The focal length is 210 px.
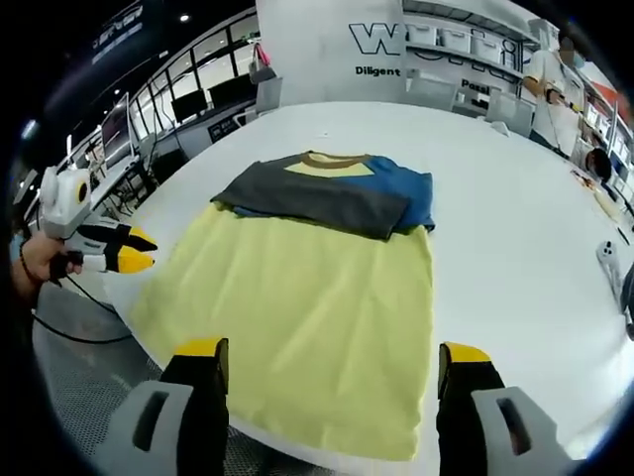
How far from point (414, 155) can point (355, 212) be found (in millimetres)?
239

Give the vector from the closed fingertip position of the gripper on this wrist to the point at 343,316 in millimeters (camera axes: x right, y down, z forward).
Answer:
(2, 5, 50)

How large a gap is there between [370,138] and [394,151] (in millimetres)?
96

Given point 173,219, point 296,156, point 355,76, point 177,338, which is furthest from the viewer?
point 355,76

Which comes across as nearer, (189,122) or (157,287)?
(157,287)

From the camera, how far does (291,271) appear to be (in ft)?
0.710

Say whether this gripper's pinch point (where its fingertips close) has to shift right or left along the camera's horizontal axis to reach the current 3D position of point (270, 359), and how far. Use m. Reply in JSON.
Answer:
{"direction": "left", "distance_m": 0.060}

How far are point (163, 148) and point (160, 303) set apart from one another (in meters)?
2.852

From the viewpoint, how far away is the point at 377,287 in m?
0.192

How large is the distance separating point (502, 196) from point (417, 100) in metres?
1.739

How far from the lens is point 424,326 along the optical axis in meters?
0.159

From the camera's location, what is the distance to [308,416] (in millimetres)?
121

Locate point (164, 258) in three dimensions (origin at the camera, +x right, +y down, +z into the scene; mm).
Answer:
(-259, 15, 257)

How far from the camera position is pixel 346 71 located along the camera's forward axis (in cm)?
187.4

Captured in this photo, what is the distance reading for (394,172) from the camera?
323mm

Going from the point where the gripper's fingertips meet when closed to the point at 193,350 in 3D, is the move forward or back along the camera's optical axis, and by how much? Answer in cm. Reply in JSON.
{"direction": "back", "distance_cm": 5.1}

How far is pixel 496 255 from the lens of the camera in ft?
0.644

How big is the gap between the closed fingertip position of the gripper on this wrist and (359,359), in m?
0.042

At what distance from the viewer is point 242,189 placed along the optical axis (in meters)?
0.325

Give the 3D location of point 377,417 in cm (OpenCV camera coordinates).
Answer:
(3.7, 12.7, 11.5)

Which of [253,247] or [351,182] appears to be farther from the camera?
[351,182]

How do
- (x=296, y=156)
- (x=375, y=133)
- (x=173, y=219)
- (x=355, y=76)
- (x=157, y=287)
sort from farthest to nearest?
(x=355, y=76) → (x=375, y=133) → (x=296, y=156) → (x=173, y=219) → (x=157, y=287)

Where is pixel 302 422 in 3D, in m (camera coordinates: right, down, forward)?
(-0.020, 0.133, 0.118)

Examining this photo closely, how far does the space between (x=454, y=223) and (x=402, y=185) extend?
0.095 meters

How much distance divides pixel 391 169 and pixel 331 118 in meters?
0.442

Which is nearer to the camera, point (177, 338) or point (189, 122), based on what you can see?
point (177, 338)

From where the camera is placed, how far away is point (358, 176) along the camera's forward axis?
32.4 centimetres
